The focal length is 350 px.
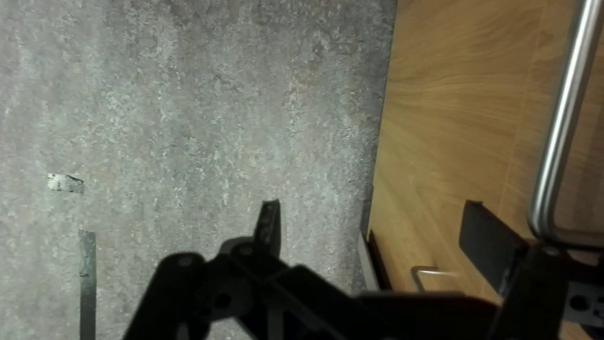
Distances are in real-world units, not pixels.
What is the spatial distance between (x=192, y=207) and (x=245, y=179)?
0.17 metres

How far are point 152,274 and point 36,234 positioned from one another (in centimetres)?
35.2

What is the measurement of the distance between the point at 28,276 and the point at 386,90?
3.758 ft

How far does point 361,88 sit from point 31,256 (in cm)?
105.1

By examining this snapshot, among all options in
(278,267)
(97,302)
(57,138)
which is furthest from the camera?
(97,302)

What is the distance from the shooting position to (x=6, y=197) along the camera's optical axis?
97.3cm

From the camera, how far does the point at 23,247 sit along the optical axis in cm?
100.7

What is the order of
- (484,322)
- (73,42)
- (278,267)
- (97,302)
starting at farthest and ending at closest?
(97,302)
(73,42)
(278,267)
(484,322)

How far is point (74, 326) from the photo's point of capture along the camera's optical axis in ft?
3.47

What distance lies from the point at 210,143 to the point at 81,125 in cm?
34.6

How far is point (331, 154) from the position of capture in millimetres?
883

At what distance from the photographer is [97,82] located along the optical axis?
883 millimetres

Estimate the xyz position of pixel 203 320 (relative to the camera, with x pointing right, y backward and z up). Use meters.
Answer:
(-0.033, -0.113, -0.049)

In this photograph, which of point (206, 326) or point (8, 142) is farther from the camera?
point (8, 142)

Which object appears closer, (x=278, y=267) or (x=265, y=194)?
(x=278, y=267)

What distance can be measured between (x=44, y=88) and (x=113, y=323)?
697mm

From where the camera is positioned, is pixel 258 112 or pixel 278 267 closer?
pixel 278 267

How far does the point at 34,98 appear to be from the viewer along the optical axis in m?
0.90

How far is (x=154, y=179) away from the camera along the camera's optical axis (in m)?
0.93

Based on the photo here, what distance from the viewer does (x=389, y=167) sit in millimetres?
694

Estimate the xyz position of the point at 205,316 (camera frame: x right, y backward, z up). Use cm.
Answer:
(-3.2, -11.3, -4.7)

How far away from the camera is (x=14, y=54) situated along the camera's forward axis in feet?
2.88

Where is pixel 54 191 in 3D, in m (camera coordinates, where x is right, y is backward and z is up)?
(-0.690, -0.959, -0.054)
